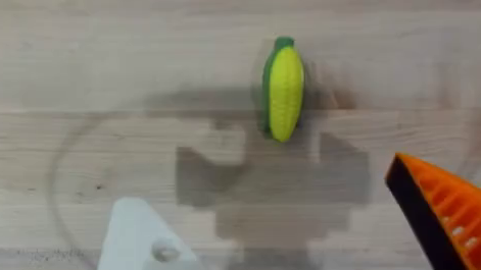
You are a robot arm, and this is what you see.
the vegetable long side: 9.6 cm
grip width for the vegetable: 3.9 cm
camera-to-vegetable distance: 32.8 cm
